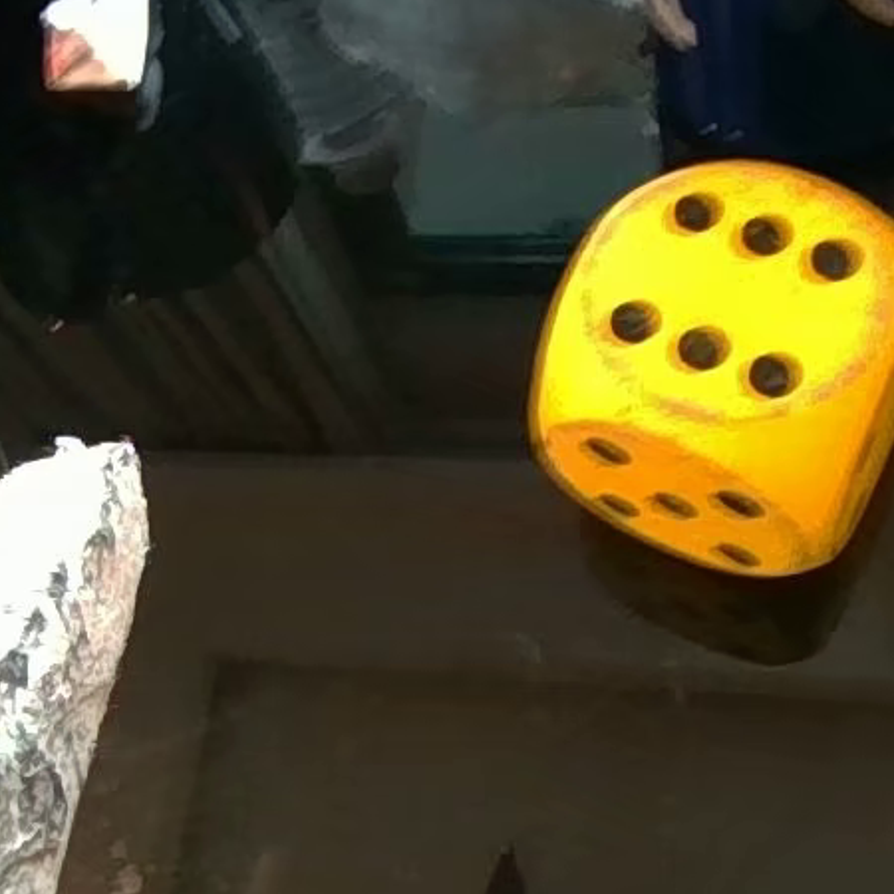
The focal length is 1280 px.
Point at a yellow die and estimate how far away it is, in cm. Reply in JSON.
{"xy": [736, 366], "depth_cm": 19.1}
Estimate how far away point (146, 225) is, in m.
0.29
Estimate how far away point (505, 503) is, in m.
0.24
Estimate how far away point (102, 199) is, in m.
0.29
